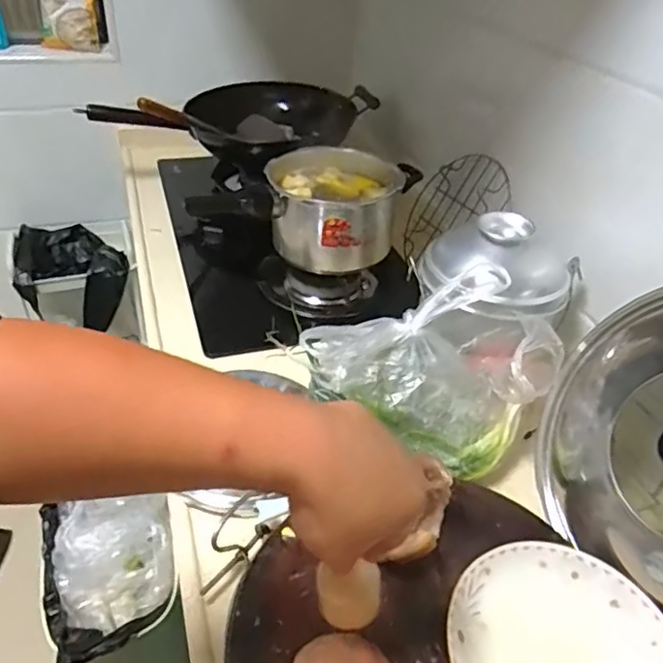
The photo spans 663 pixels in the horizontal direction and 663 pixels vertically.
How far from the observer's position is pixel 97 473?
30.1cm

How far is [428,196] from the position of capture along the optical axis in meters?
1.10

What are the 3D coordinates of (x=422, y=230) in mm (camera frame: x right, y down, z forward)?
(171, -191, 1104)

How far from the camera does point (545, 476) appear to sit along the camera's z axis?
690mm

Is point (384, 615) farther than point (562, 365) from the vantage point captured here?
No

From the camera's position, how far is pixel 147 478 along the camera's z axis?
312 mm

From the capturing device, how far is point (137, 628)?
2.205ft

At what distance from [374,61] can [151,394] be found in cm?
153.0

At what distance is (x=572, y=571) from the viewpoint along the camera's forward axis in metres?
0.57

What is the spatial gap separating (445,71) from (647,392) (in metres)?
1.22

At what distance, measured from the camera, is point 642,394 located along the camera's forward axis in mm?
667

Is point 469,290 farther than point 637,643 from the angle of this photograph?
Yes

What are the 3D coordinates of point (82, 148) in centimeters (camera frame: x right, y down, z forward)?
(-60.8, -44.7, 143.4)

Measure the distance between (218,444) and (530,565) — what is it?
412mm

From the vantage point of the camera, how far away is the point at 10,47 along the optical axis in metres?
1.34

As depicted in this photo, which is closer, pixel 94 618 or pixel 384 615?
pixel 384 615

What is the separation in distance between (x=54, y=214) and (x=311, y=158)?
35.01 inches

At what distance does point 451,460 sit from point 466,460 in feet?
0.06

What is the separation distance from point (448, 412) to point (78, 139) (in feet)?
3.85

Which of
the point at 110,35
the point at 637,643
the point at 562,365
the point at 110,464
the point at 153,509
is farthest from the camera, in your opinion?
the point at 110,35

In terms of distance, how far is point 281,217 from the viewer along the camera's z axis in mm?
924

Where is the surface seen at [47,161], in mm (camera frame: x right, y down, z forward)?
(-706, -422, 1455)

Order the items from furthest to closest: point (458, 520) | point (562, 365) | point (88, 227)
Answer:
point (88, 227) > point (562, 365) > point (458, 520)
